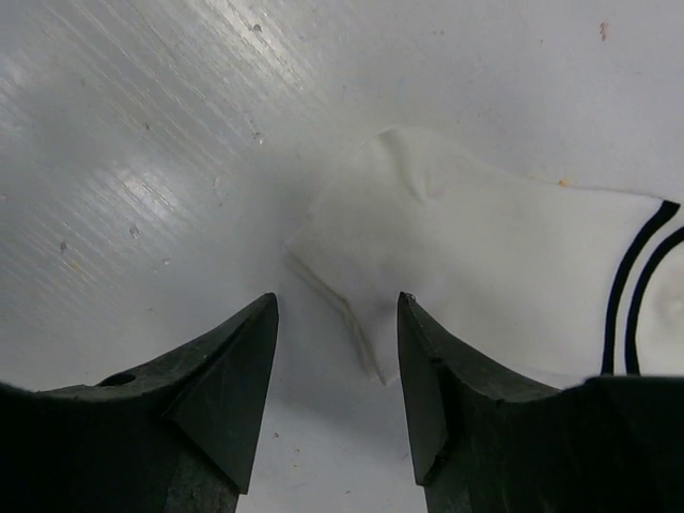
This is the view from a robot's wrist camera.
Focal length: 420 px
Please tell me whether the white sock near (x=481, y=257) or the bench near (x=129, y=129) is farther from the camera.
The white sock

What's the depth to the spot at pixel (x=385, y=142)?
Around 151mm

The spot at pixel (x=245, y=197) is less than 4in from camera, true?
No

